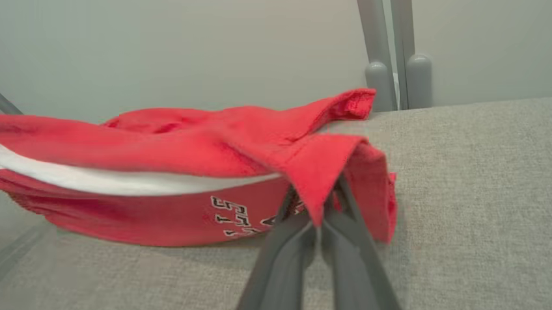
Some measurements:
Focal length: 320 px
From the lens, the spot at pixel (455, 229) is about 6.6 inches away.
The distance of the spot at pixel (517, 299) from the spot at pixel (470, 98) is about 19.2 inches.
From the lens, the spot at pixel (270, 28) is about 21.3 inches away.
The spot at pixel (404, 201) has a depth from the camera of 7.6 inches.
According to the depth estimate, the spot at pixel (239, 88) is 25.8 inches from the camera.
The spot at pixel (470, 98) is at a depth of 20.9 inches.
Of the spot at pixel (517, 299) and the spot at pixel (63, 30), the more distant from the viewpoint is the spot at pixel (63, 30).
